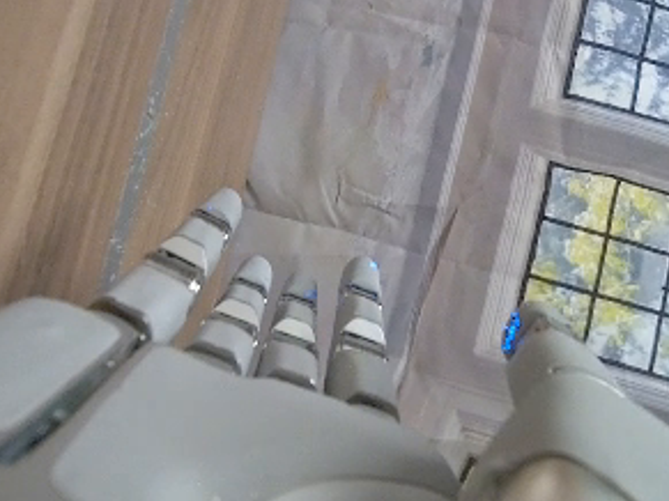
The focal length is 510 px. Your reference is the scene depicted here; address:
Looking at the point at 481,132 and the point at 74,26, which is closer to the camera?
the point at 74,26

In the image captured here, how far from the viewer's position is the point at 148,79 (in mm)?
245

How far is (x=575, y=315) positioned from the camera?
0.498m

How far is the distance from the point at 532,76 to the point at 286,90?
0.250 meters

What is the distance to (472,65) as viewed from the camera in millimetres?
530

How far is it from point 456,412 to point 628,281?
206 mm

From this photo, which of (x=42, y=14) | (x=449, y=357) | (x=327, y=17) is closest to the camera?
(x=42, y=14)

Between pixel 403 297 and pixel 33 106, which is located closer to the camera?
pixel 33 106

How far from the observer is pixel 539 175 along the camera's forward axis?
0.513 m

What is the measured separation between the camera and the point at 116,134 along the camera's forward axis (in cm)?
22.3

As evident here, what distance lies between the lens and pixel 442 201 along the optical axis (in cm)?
51.1

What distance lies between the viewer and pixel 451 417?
48.5 centimetres

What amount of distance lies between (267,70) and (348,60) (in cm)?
9.0

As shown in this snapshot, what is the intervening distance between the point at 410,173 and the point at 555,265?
0.163 metres

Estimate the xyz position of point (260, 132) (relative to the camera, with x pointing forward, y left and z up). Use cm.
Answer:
(52.7, 7.6, 11.2)

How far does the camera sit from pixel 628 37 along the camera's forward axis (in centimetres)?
53.3

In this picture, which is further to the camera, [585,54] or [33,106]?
[585,54]

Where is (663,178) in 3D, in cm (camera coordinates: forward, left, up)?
(51.9, -32.6, 6.6)

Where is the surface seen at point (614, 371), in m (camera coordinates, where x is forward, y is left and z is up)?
(0.496, -0.268, -0.107)

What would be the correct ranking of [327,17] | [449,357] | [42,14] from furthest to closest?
1. [327,17]
2. [449,357]
3. [42,14]

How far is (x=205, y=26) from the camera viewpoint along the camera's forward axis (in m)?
0.307

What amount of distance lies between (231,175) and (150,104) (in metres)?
0.189

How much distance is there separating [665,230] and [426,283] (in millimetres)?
241
